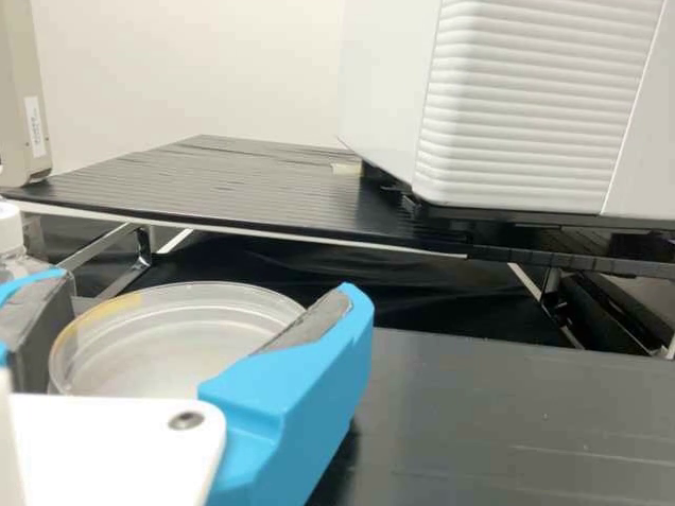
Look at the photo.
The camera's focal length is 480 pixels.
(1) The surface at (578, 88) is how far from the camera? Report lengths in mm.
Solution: ~298 mm
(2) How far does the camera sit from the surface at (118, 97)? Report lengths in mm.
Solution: ~972 mm
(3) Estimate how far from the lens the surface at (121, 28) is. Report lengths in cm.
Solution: ~92.7 cm
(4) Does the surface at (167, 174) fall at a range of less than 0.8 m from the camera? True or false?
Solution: True
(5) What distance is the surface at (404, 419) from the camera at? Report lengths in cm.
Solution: ~16.9 cm
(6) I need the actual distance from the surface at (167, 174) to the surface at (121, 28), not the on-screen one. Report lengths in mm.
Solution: ~577 mm
